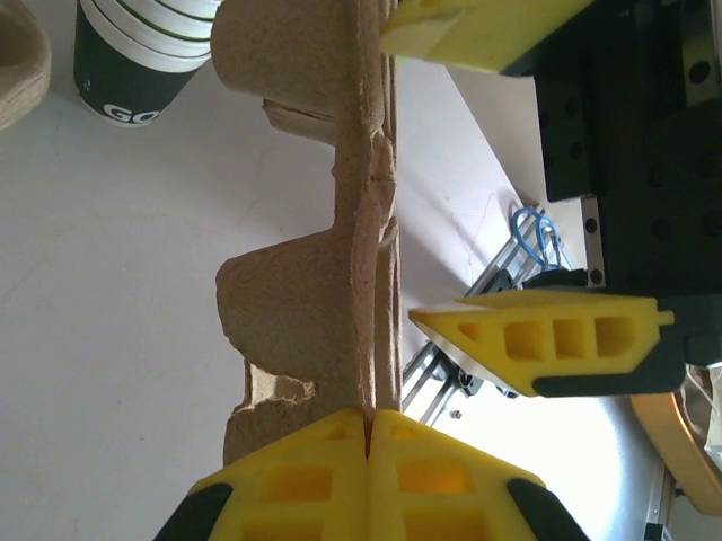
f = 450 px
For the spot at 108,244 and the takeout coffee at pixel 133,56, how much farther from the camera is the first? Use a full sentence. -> The spot at 108,244 sits deeper in the scene than the takeout coffee at pixel 133,56, by 2.1in.
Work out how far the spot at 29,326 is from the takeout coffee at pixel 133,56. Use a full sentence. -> The takeout coffee at pixel 133,56 lies at a distance from the spot at 29,326 of about 7.1in.
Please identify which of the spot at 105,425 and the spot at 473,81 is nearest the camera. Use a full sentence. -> Of the spot at 473,81 and the spot at 105,425, the one nearer the lens is the spot at 105,425.
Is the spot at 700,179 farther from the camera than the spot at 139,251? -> No.
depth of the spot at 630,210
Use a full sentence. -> Along the camera's viewing axis, the spot at 630,210 is 5.6in out.
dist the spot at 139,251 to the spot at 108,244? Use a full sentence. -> The distance from the spot at 139,251 to the spot at 108,244 is 0.8in.
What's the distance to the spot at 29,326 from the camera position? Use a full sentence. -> Judging by eye, the spot at 29,326 is 10.9in from the camera.
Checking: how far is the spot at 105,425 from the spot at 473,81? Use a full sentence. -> The real-world distance between the spot at 105,425 and the spot at 473,81 is approximately 27.9in.
